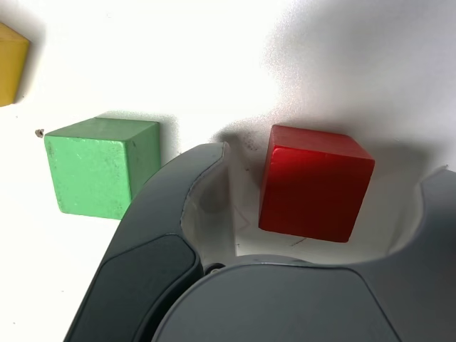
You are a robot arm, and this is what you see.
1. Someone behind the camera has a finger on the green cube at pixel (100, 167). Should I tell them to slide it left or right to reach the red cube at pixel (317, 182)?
Right
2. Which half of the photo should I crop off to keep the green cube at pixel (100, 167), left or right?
Right
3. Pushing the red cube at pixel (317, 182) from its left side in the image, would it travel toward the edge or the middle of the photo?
The edge
